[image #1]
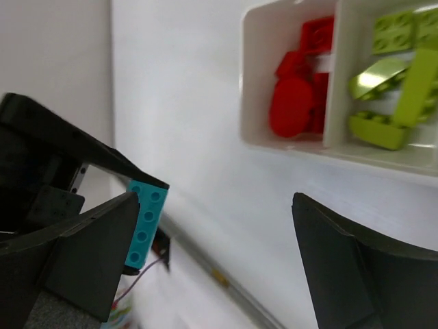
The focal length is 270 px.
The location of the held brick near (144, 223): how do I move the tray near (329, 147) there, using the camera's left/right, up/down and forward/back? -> left: 16.3 cm / down: 6.2 cm / back: 4.4 cm
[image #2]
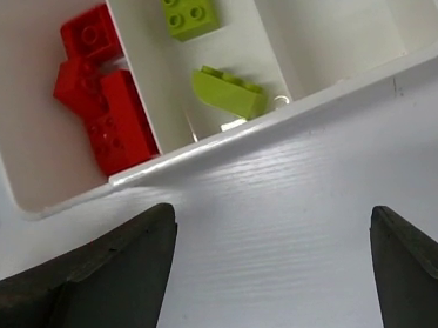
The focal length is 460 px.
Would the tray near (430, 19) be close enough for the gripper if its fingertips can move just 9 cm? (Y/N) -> N
